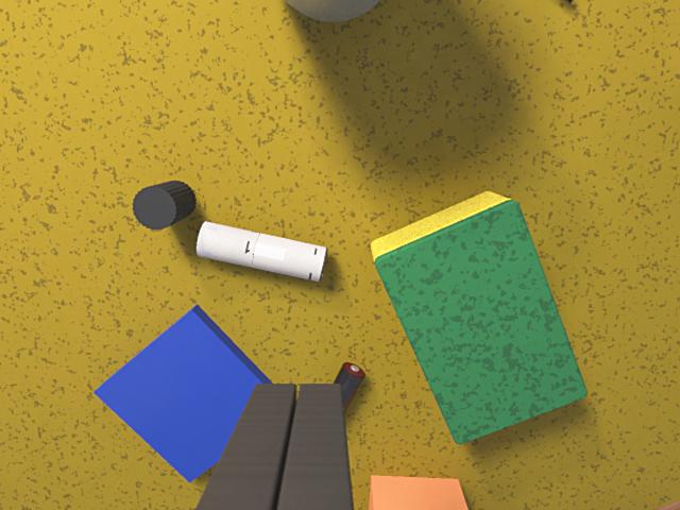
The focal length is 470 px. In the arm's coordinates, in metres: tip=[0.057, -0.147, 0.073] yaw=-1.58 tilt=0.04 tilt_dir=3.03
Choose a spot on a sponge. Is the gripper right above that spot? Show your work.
Sponge: at (479, 316)
Spot straight below the gripper: (323, 270)
Offset right in the image ≈ 0.073 m
Offset up in the image ≈ -0.015 m
Image right, in the arm's axes = (cos(yaw), sin(yaw)) = (cos(-1.58), sin(-1.58)) = (-0.009, -1.000)
Image up, in the arm's axes = (-sin(yaw), cos(yaw)) = (1.000, -0.009)
Move = offset right · image right + offset up · image up = 0.073 · (-0.009, -1.000) + (-0.015) · (1.000, -0.009) = (-0.016, -0.073) m
Goal = tip + move = (0.057, -0.147) + (-0.016, -0.073) = (0.041, -0.220) m
Distance to move = √((-0.016)² + (-0.073)²) = 0.075 m
Lined up (within 0.02 m)? 0.075 ≥ 0.02, so no
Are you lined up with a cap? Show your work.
Cap: at (164, 204)
Spot straight below the gripper: (323, 270)
Offset right in the image ≈ -0.073 m
Offset up in the image ≈ 0.036 m
Image right, in the arm's axes = (cos(yaw), sin(yaw)) = (cos(-1.58), sin(-1.58)) = (-0.009, -1.000)
Image up, in the arm's axes = (-sin(yaw), cos(yaw)) = (1.000, -0.009)
Move = offset right · image right + offset up · image up = -0.073 · (-0.009, -1.000) + 0.036 · (1.000, -0.009) = (0.037, 0.073) m
Goal = tip + move = (0.057, -0.147) + (0.037, 0.073) = (0.094, -0.074) m
Distance to move = √(0.037² + 0.073²) = 0.082 m
Lined up (within 0.02 m)? 0.082 ≥ 0.02, so no
